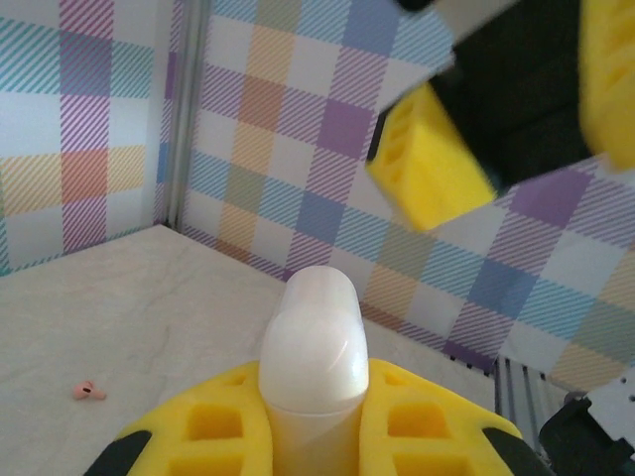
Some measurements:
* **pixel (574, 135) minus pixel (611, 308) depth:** -0.462 m
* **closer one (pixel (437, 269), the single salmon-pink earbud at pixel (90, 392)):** the single salmon-pink earbud at pixel (90, 392)
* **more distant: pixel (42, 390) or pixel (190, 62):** pixel (190, 62)
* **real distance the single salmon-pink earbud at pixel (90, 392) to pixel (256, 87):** 0.577 m
